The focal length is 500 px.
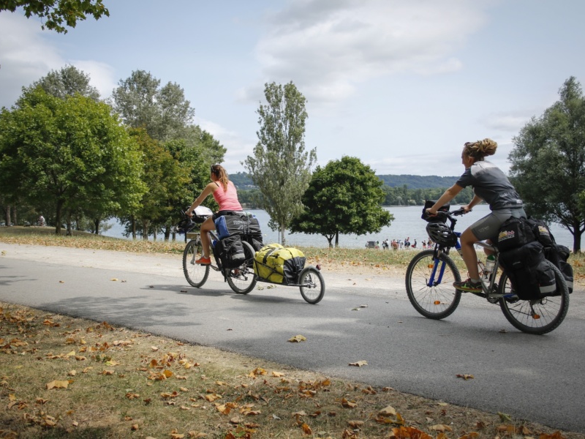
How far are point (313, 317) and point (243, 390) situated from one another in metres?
2.72

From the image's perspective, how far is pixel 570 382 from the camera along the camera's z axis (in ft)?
12.9

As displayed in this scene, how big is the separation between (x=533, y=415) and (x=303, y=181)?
1484 inches

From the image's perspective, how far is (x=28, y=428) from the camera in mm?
3258

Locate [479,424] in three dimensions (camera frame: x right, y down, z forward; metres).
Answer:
(1.17, 1.28, 3.15)

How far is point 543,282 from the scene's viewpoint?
510 centimetres

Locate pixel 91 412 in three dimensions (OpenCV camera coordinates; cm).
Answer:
(-141, 135, 350)

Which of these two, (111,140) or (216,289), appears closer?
(216,289)

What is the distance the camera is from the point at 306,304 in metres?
7.45

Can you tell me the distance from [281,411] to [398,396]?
893 millimetres

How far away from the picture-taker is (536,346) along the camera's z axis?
4921mm

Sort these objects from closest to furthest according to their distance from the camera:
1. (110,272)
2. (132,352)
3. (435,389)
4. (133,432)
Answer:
(133,432), (435,389), (132,352), (110,272)

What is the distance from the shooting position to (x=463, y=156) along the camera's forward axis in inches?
233

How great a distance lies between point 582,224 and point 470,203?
38.7 m

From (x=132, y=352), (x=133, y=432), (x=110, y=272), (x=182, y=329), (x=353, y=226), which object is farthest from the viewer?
(x=353, y=226)

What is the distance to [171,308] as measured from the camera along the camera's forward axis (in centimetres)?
718

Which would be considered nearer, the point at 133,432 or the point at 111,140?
the point at 133,432

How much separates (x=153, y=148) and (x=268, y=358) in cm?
4284

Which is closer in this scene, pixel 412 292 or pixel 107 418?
pixel 107 418

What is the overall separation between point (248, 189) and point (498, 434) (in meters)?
47.1

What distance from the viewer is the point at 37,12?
851 cm

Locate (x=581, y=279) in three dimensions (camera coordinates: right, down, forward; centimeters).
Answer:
(618, 129, 1073)

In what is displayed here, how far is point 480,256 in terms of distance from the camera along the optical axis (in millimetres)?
5869
